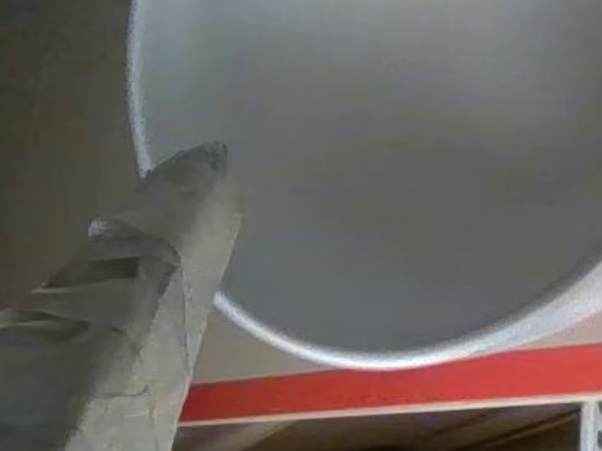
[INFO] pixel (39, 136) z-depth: 31.9 centimetres.
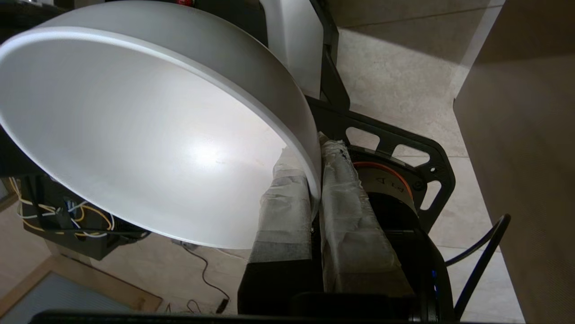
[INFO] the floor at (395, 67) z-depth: 66.1 centimetres.
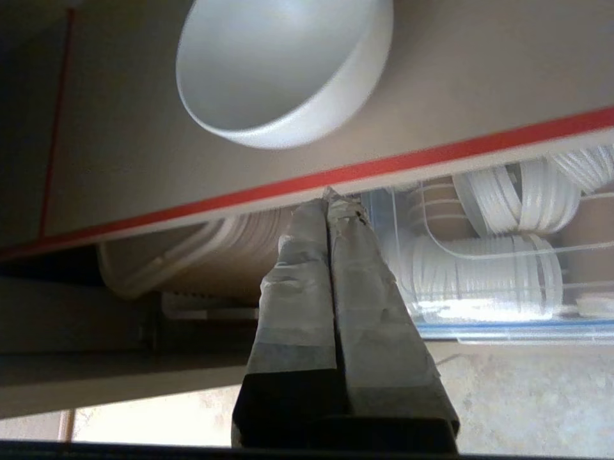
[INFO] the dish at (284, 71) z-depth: 24.1 centimetres.
